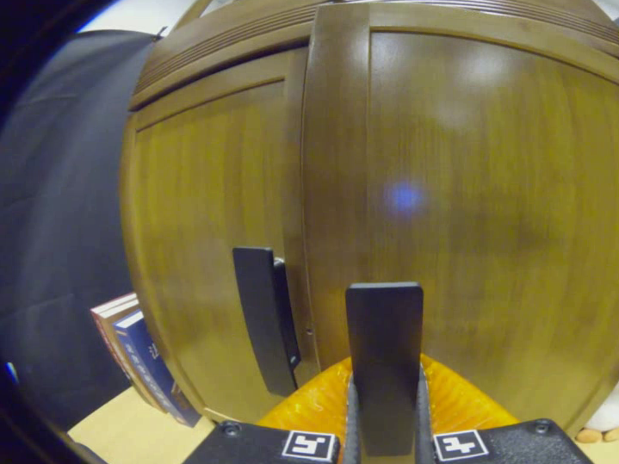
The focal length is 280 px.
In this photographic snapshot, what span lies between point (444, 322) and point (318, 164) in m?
0.144

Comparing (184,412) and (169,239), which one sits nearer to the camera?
(169,239)

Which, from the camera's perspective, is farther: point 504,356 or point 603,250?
point 504,356

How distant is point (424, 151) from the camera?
146mm

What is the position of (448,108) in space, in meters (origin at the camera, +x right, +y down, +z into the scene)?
(0.077, -0.087, 0.136)

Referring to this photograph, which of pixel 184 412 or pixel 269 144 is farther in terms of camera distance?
pixel 184 412

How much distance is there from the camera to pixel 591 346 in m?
0.113

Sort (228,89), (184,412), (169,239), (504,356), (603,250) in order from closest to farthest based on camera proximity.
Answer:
(603,250), (504,356), (228,89), (169,239), (184,412)

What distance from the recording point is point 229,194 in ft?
0.696

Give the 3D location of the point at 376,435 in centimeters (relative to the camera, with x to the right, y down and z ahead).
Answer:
(2.8, 12.8, 11.2)

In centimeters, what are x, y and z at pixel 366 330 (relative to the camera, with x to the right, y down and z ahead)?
(2.3, 4.9, 11.1)

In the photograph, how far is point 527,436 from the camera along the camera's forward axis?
3.8 centimetres

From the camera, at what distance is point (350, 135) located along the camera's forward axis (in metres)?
0.159

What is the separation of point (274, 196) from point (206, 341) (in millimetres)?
198

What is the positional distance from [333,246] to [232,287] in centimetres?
11.1

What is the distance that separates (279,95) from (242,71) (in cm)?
5.2

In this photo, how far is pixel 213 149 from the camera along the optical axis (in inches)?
8.29

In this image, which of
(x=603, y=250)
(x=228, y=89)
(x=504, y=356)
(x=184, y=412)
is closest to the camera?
(x=603, y=250)

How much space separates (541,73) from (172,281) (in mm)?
373

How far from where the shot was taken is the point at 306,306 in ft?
0.668

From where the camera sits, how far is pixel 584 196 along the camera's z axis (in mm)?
107

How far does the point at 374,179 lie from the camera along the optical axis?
0.523 feet

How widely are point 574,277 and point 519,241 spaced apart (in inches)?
2.25
